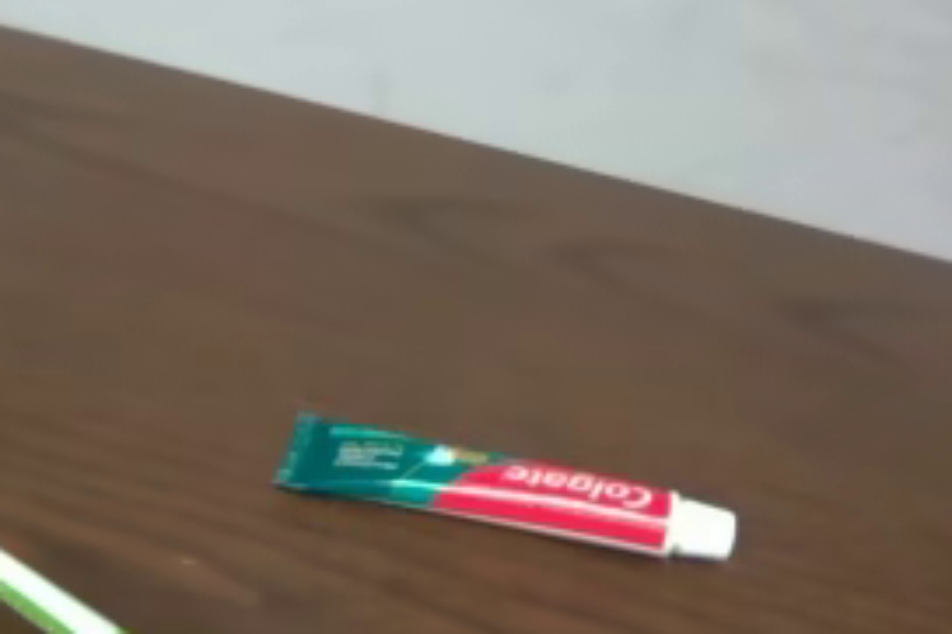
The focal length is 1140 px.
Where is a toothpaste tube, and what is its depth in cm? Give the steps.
Pixel: (365, 464)
Opposite edges: (290, 450), (732, 540)
Apparent size = √((732 - 290)² + (540 - 450)²) = 451 px
Physical size ≈ 14.6 cm
Depth = focal length · physical size / apparent size = 1140 · 14.6 / 451 = 36.9 cm
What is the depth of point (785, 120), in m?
0.60
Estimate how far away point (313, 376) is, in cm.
41.3
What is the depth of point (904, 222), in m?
0.63
